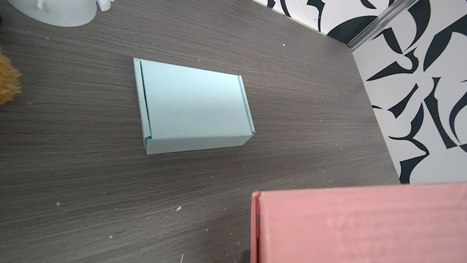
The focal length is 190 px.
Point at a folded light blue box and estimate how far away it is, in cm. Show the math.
Location: (192, 107)
Endpoints: (139, 106), (246, 96)
Size in the image = sqrt((246 - 139)^2 + (106 - 96)^2) = 107 px
Real size: about 15.5 cm
Depth = focal length * real size / size in the image = 190 * 15.5 / 107 = 27.5 cm
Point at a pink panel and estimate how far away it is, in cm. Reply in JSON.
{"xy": [388, 250], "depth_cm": 6.1}
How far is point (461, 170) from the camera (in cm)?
54.9
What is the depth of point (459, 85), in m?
0.54
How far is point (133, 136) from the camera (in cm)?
24.2
